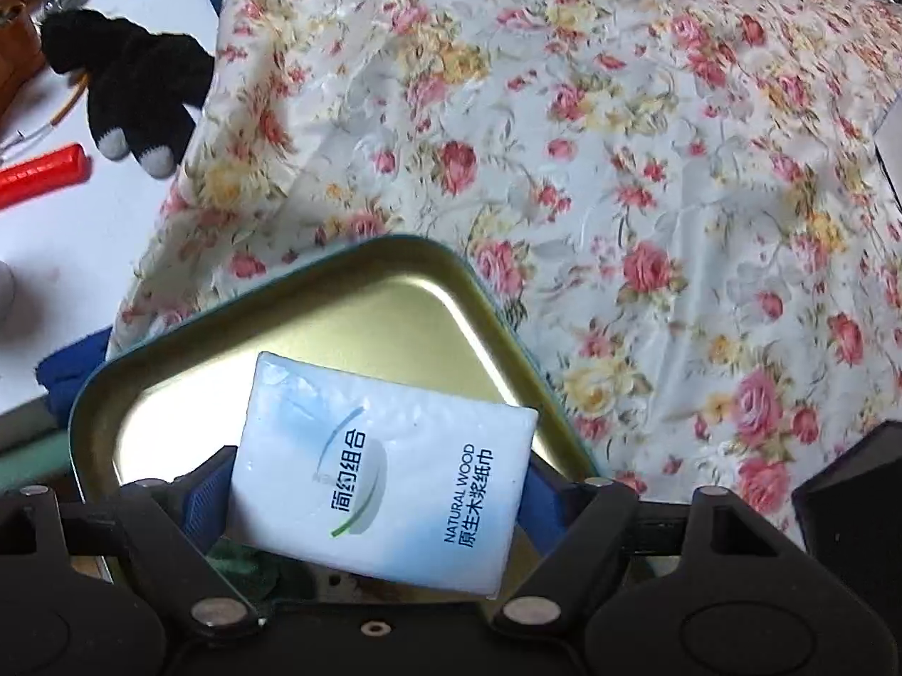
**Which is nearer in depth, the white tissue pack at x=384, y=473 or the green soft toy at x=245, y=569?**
white tissue pack

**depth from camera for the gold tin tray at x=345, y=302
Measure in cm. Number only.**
25.6

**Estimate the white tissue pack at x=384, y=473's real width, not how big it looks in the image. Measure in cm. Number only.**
4.4

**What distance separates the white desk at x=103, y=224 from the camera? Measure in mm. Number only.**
288

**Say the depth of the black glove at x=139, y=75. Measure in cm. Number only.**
30.7

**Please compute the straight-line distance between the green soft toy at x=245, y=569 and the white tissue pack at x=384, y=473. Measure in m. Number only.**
0.081

